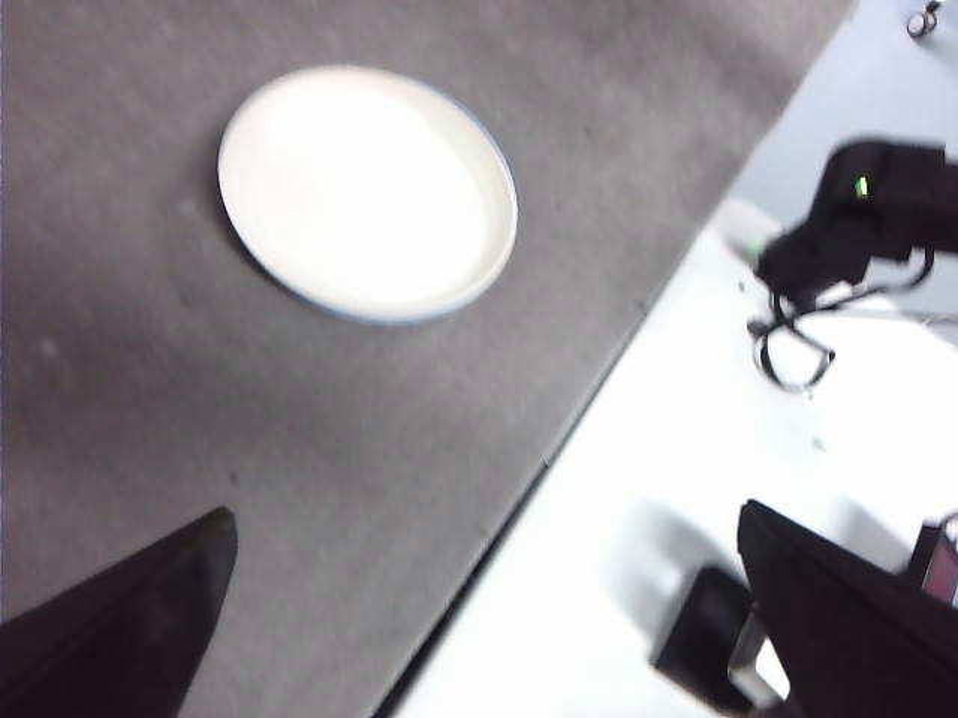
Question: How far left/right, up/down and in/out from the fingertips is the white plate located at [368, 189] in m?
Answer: 0.090 metres left, 0.014 metres up and 0.405 metres forward in the gripper frame.

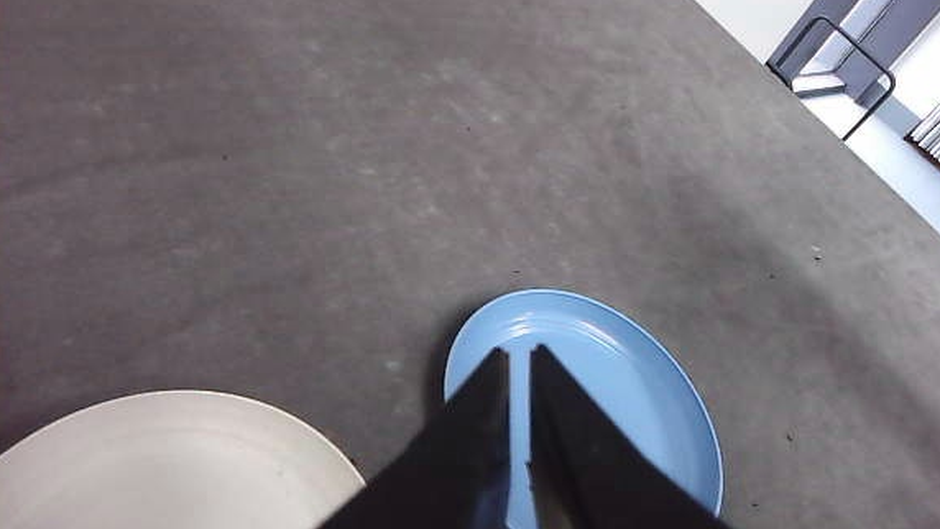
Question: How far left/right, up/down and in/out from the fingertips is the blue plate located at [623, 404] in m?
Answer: 0.072 metres right, 0.260 metres down and 0.341 metres forward in the gripper frame.

